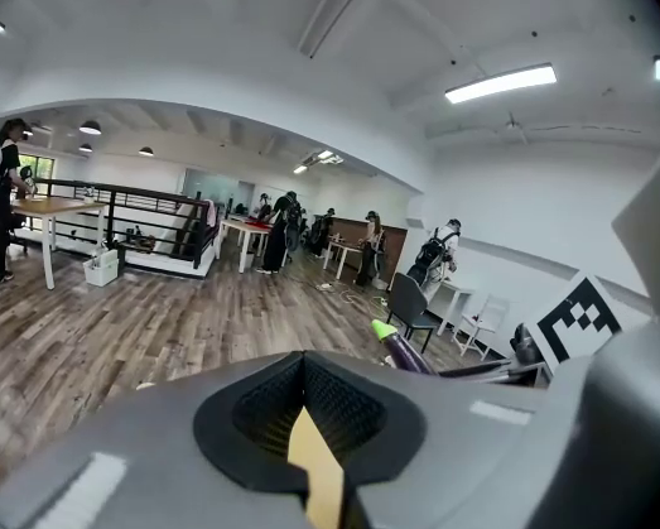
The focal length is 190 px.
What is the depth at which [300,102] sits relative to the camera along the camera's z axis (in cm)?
217.0

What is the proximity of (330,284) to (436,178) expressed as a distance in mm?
3096

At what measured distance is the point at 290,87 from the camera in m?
2.037

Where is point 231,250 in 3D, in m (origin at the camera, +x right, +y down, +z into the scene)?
(-2.274, -0.320, 4.033)

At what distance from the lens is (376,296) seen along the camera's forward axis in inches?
153.19

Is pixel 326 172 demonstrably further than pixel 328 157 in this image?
Yes

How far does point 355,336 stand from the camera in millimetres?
2114

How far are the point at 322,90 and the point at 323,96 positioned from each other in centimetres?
10.8

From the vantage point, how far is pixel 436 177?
3.539m

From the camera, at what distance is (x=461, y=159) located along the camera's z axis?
10.089 ft

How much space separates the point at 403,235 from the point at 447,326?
87.30 inches

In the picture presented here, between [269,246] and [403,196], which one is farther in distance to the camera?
[403,196]

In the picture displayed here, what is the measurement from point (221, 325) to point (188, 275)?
3.688ft

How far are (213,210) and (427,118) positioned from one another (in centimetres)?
403.8

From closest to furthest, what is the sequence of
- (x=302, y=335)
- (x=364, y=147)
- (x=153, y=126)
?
1. (x=302, y=335)
2. (x=364, y=147)
3. (x=153, y=126)

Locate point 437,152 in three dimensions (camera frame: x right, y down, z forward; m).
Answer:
(2.348, -2.356, 3.505)

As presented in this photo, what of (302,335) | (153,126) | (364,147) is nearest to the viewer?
(302,335)

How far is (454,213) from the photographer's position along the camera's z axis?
3.224m

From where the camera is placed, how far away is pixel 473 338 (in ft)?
8.354

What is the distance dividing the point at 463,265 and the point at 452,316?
0.918 meters

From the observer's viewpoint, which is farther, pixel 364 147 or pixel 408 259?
pixel 408 259

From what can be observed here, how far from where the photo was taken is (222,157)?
4.516 metres

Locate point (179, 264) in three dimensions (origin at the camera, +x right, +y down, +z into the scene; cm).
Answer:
(-207.5, 1.1, 216.5)
